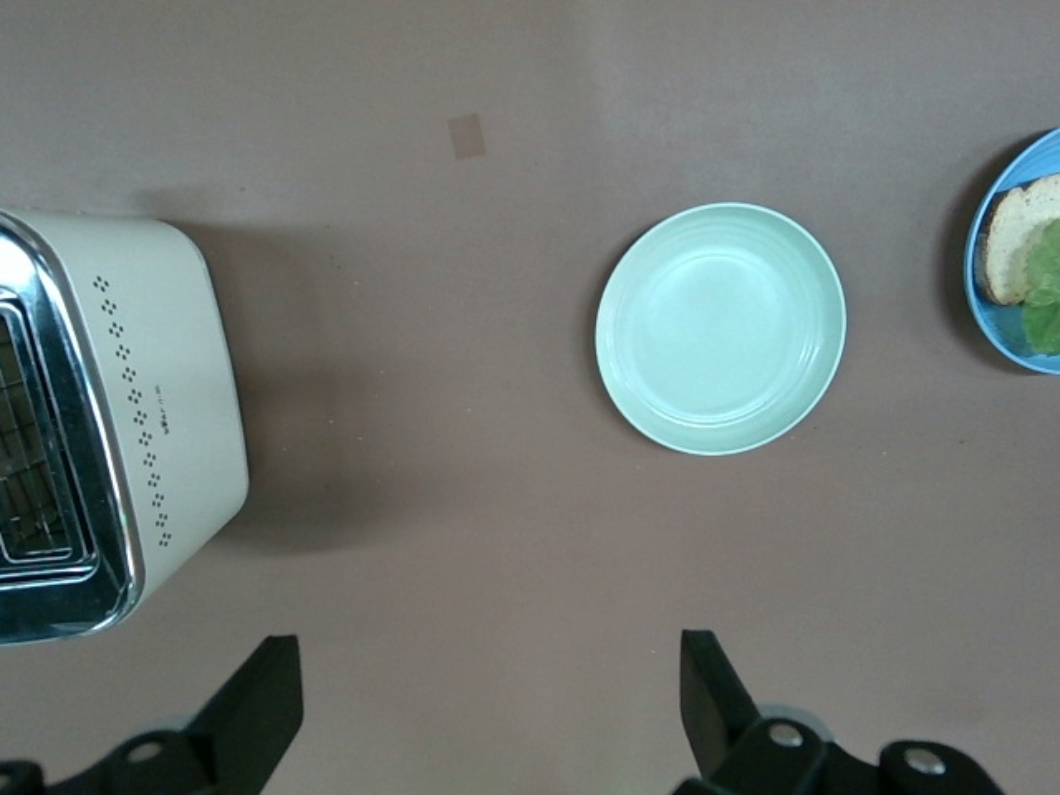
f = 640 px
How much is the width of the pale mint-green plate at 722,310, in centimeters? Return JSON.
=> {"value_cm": 19.9}
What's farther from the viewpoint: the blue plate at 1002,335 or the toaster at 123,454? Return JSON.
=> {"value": "blue plate"}
